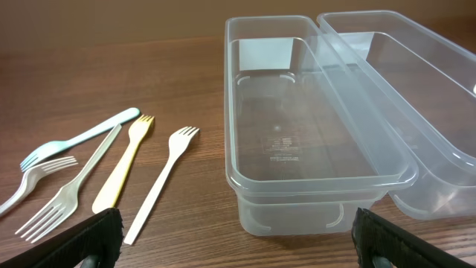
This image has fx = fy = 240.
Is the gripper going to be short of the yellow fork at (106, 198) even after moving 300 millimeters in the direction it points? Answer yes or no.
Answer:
No
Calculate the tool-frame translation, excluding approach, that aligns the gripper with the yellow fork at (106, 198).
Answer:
The gripper should go 14.2 centimeters left and 10.3 centimeters down.
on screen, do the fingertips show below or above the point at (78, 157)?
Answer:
The fingertips appear below the point at (78, 157) in the 2D image.
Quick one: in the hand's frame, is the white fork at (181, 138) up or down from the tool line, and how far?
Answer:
For the arm to point straight at the white fork at (181, 138), its up/down shift in the gripper's frame is 6.7 centimeters down.
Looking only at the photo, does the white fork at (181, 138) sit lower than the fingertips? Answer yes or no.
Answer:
No.
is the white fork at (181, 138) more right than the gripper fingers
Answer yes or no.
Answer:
No
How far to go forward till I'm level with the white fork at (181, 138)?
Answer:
Around 20.4 centimeters forward.
